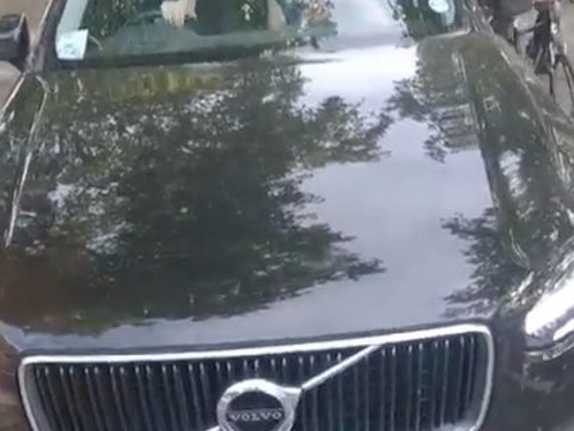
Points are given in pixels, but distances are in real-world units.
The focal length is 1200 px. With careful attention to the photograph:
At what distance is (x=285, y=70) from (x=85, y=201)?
1083 millimetres

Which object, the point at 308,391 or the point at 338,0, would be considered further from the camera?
the point at 338,0

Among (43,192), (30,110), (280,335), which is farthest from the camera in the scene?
(30,110)

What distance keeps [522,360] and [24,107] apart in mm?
1992

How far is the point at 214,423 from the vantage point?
108 inches

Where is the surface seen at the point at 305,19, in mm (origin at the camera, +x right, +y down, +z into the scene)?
(70, -723, 4430)

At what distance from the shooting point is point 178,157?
3.43 metres

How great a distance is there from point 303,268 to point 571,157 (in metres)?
1.04

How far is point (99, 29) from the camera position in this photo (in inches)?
177

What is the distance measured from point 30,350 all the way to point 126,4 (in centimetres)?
213

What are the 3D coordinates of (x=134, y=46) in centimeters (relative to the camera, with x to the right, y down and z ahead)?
(-56, -62, 441)

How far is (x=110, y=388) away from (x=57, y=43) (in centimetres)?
203

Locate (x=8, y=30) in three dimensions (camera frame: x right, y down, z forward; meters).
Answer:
(-1.12, -0.75, 4.83)

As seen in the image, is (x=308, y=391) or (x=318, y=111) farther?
(x=318, y=111)

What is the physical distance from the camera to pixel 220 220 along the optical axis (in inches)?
121

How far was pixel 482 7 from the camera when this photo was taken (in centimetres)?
522

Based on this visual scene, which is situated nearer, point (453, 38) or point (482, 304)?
point (482, 304)

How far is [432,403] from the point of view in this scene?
2778 millimetres

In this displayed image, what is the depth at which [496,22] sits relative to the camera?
5.46 m

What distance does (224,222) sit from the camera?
306 centimetres

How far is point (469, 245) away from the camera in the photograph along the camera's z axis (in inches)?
115

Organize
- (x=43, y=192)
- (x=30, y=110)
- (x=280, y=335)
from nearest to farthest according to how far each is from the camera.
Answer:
(x=280, y=335) → (x=43, y=192) → (x=30, y=110)

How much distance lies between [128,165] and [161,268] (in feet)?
2.00
